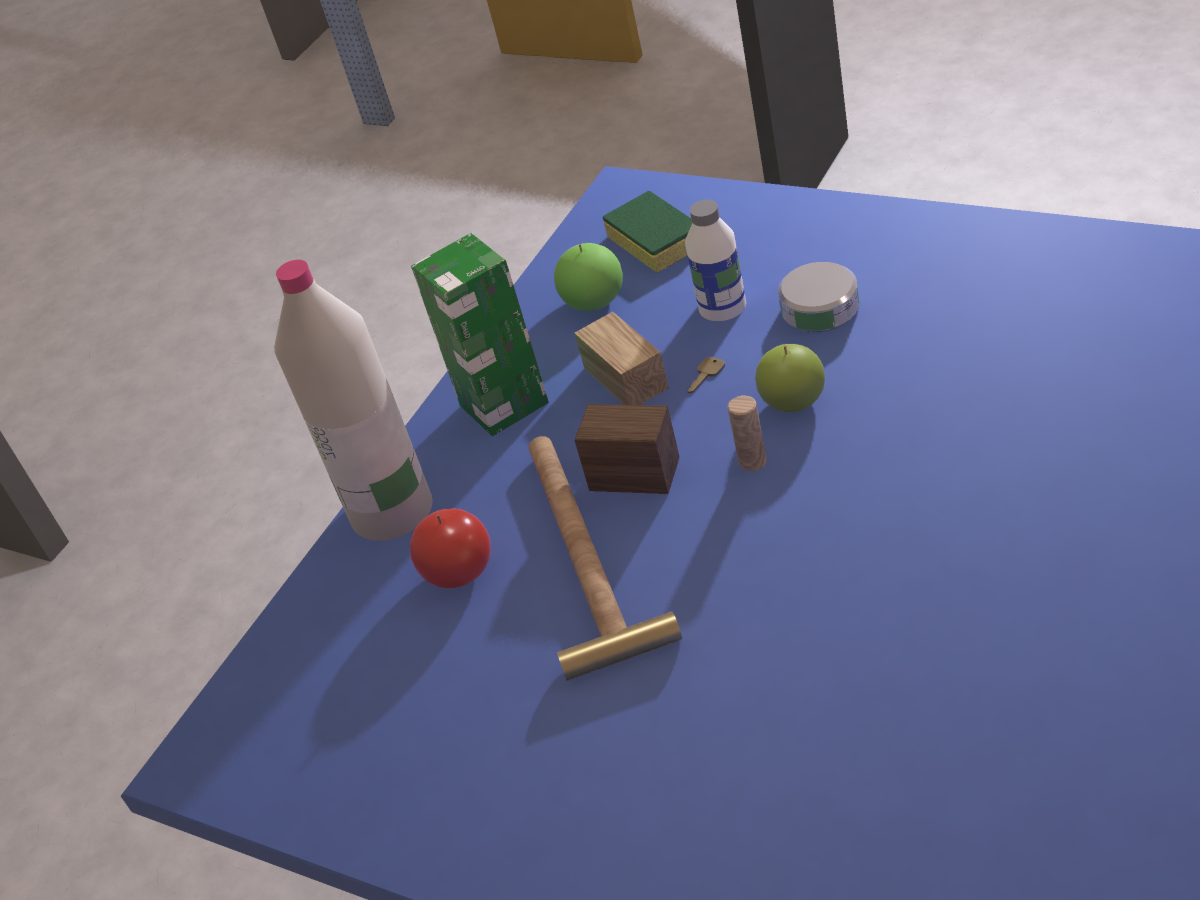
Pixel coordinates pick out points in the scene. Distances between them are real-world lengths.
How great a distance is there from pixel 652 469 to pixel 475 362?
0.222m

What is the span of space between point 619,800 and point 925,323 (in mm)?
646

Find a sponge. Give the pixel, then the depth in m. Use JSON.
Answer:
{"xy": [649, 230], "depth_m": 1.857}

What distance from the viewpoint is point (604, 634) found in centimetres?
143.3

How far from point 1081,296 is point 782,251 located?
342 mm

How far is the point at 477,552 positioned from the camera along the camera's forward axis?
1506mm

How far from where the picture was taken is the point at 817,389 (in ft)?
5.236

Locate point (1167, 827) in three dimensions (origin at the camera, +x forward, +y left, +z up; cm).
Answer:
(120.7, -43.0, -28.6)

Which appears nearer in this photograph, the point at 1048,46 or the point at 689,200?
the point at 689,200

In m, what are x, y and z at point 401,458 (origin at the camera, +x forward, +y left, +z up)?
(1.566, 0.195, -0.008)

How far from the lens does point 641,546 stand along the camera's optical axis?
1533 millimetres

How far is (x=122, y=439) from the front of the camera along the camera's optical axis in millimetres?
3079

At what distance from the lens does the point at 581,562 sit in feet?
4.919

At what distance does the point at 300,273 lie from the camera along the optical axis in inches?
56.28

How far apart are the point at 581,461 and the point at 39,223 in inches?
102.16

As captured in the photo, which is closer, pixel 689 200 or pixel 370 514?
pixel 370 514

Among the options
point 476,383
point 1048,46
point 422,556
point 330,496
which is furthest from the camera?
point 1048,46

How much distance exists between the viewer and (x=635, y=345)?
5.498ft

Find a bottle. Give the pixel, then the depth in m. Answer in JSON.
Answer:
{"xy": [349, 408], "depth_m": 1.495}
